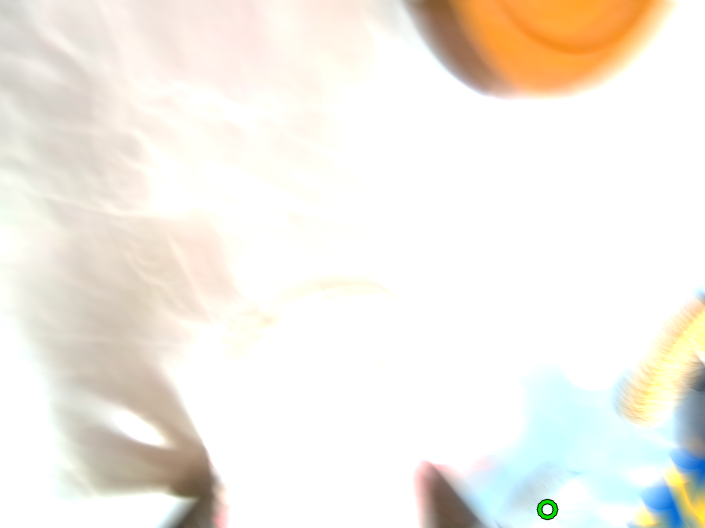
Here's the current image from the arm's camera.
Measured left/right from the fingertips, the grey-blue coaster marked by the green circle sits 163 mm right.
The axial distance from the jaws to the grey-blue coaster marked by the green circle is 85 mm.
